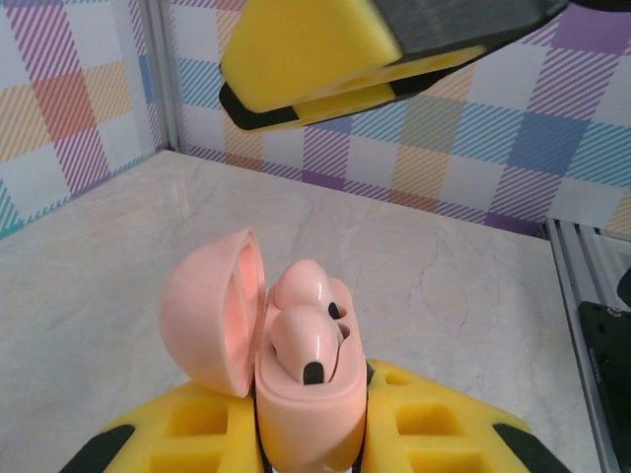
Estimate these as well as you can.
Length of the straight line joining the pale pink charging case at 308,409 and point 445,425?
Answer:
Approximately 2.4 centimetres.
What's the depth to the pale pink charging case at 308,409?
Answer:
Approximately 6.0 centimetres.
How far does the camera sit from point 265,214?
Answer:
Approximately 60.1 centimetres.
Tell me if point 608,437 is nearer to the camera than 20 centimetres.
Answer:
No.
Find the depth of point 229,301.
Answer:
Approximately 6.7 centimetres.
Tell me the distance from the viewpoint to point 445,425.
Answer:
Approximately 6.5 centimetres.
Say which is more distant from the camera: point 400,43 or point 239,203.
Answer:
Point 239,203.
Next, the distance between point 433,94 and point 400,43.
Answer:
Approximately 59.3 centimetres.
